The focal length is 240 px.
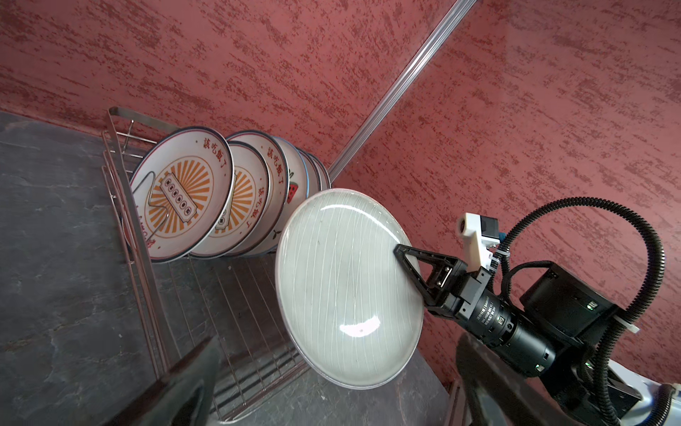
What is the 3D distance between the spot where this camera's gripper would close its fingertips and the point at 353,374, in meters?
0.169

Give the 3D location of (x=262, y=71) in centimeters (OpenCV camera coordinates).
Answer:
(-16.7, -28.9, 52.9)

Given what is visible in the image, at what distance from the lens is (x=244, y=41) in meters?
0.469

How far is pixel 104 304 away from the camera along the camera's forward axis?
26.7 centimetres

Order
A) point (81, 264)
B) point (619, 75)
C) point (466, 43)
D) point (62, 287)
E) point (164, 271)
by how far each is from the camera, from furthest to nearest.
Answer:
1. point (466, 43)
2. point (619, 75)
3. point (164, 271)
4. point (81, 264)
5. point (62, 287)

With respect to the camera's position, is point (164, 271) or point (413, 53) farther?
point (413, 53)

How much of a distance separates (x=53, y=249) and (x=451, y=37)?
3.323ft

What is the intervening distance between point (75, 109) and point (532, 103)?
99.6 cm

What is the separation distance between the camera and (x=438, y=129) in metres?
0.759

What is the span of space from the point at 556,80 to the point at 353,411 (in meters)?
0.848

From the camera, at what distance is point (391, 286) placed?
0.306m

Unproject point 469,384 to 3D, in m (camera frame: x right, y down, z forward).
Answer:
(0.047, 0.058, 0.086)

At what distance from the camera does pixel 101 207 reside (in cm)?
33.9

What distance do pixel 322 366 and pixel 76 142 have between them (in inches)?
19.67

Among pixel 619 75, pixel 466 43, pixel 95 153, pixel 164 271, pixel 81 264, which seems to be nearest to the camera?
pixel 81 264

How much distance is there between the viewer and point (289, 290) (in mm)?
226

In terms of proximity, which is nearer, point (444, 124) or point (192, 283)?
point (192, 283)

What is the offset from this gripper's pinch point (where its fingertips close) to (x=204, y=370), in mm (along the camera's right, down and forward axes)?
(-46, 2, -9)

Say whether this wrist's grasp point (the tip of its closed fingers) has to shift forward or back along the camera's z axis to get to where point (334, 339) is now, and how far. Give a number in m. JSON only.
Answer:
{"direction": "forward", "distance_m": 0.146}

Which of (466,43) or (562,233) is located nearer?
(562,233)

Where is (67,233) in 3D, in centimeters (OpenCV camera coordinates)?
(-32.9, 2.4, 29.0)

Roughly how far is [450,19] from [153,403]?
0.995 m

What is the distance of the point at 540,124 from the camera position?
24.59 inches

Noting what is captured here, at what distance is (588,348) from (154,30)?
0.713 m

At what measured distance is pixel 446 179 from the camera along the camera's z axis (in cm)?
73.4

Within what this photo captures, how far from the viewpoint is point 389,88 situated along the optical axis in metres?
0.819

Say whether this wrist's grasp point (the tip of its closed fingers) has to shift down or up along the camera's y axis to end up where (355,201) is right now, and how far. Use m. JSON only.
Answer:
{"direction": "up", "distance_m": 0.063}
